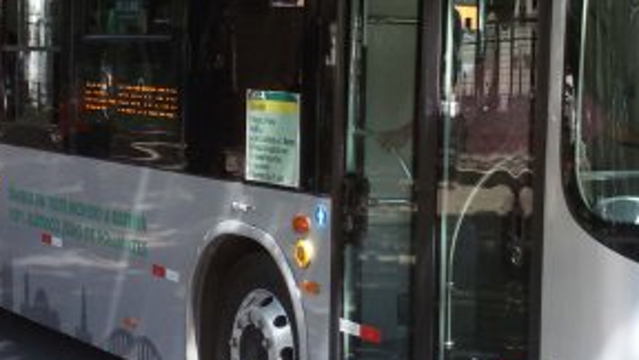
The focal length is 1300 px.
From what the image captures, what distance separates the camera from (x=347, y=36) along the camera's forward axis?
5687 millimetres

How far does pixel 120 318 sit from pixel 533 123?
12.5ft

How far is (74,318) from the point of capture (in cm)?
832

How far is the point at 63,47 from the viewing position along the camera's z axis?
8447mm

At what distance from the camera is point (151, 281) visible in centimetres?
738

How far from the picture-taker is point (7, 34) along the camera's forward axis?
930 centimetres

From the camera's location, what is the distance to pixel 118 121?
7.76 metres

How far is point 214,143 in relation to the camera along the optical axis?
6.79 m

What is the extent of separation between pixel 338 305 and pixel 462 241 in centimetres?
90

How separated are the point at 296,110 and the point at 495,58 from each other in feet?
4.55

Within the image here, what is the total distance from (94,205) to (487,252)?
12.2ft

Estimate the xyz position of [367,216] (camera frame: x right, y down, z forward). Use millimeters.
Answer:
(206, 158, 5595)

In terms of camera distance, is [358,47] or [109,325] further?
[109,325]

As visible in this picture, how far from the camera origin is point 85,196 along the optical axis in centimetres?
814

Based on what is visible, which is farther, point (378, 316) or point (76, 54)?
point (76, 54)

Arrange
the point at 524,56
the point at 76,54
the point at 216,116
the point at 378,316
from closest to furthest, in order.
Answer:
the point at 524,56 < the point at 378,316 < the point at 216,116 < the point at 76,54

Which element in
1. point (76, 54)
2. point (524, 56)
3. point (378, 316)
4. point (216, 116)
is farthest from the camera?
point (76, 54)

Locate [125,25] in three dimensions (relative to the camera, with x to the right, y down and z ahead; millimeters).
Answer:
(-1128, -903, 7708)

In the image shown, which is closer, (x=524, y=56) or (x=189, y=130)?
(x=524, y=56)

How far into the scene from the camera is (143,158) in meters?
7.50

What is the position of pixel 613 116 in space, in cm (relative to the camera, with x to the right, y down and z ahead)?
(101, -22, 437)

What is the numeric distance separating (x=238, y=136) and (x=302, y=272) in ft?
2.96

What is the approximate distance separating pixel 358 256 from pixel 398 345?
46 cm
